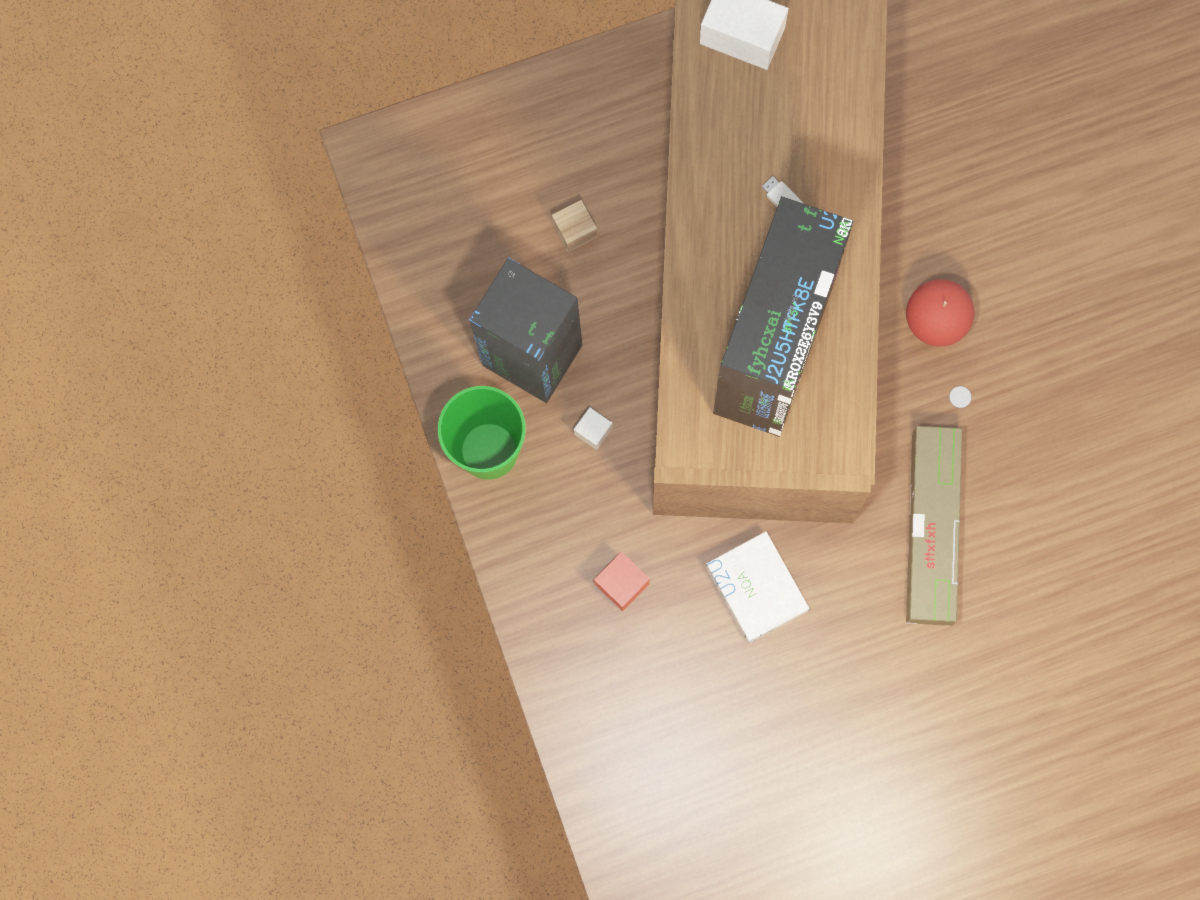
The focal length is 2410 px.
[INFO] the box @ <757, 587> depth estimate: 2.32 meters.
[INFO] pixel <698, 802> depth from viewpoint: 2.31 meters.
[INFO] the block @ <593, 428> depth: 2.35 meters.
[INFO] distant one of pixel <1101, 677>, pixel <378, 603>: Pixel <378, 603>.
